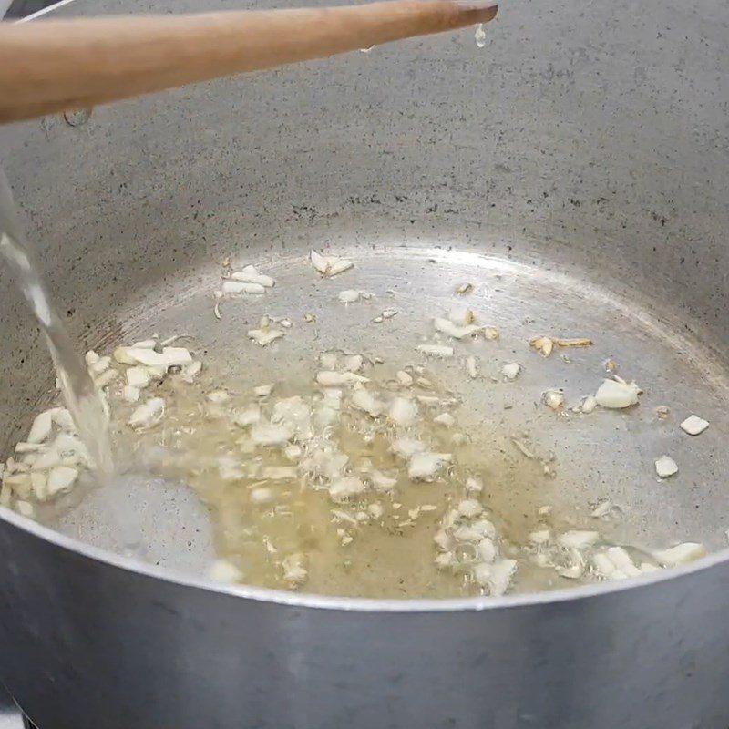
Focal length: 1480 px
Please compare the garlic piece at column 153, row 356 and pixel column 122, row 574 and say which is nearer to the camera.
A. pixel column 122, row 574
B. the garlic piece at column 153, row 356
A
From this vantage point, how far off is pixel column 372, row 185?
A. 63.8 in
B. 33.2 in
C. 9.0 in
D. 17.3 in
D
depth of pixel column 457, row 273
A. 118.1 in
B. 61.9 in
C. 32.4 in
D. 17.0 in
D
Estimate how far from the lens pixel column 326, row 420 is.
A. 26.3 in
B. 15.0 in
B
Next, the distance between the garlic piece at column 153, row 356 and pixel column 457, row 273.
A. 7.1 in
B. 3.7 in
C. 1.9 in
B
